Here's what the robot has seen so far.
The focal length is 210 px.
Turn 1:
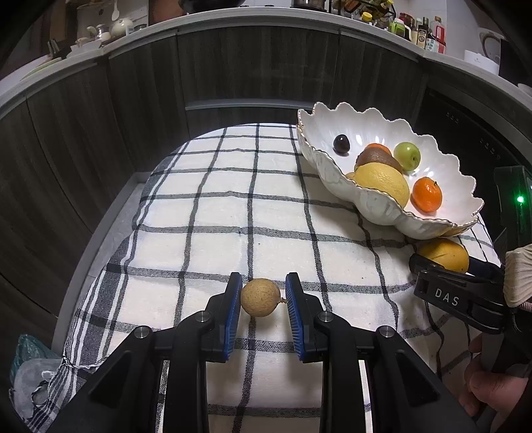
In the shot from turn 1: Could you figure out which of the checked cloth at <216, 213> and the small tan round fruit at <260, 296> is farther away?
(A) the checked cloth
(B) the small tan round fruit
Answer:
A
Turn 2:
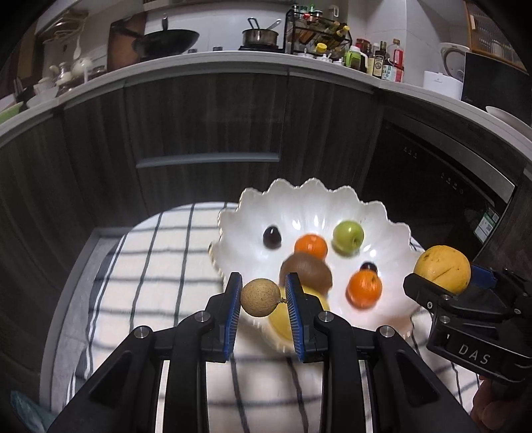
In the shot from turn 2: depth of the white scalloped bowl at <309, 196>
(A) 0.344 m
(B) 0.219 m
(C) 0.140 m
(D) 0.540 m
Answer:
A
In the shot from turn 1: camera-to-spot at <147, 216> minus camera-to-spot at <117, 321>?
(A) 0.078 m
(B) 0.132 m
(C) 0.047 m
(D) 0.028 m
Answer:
A
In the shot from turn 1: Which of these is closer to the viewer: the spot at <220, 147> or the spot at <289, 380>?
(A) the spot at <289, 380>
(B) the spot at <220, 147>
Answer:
A
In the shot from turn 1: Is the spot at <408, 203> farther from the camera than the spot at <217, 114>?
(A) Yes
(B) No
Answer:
B
